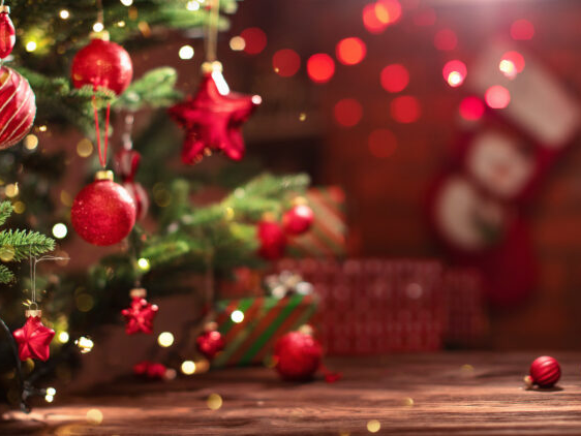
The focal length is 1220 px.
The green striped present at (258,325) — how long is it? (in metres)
0.14
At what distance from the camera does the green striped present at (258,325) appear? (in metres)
1.42
